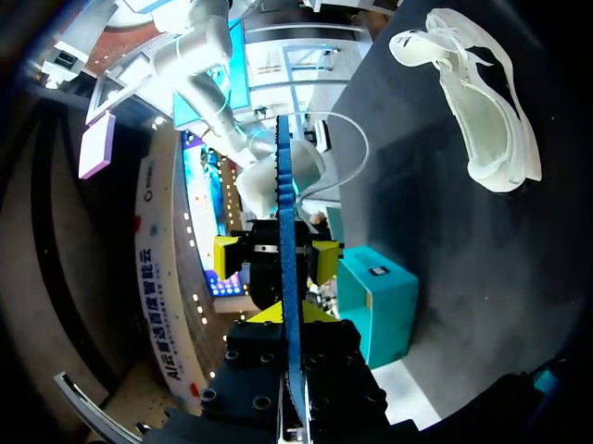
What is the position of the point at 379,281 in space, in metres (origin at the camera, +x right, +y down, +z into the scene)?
(0.212, 0.138, 0.448)

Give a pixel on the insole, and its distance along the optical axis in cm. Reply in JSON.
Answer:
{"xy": [285, 240], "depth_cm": 8.0}

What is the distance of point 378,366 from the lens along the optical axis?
1.452 ft

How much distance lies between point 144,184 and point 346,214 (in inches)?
237.43

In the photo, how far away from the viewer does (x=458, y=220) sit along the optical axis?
0.870 ft

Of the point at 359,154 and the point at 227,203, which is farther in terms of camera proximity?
the point at 227,203

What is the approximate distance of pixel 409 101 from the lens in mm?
313

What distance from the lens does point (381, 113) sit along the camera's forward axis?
0.443 m

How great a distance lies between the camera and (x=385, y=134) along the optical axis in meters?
0.457

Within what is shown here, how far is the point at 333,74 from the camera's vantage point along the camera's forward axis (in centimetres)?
223.8

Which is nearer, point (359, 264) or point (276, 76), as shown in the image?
point (359, 264)

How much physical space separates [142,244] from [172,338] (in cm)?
296.8

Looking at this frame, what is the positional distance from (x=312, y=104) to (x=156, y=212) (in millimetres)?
4984

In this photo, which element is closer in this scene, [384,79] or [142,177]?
[384,79]

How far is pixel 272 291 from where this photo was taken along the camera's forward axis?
0.213m

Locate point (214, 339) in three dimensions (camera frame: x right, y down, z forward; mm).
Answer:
(-2985, 4176, 5976)

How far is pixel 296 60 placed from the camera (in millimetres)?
2209

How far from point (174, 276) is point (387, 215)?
5675mm
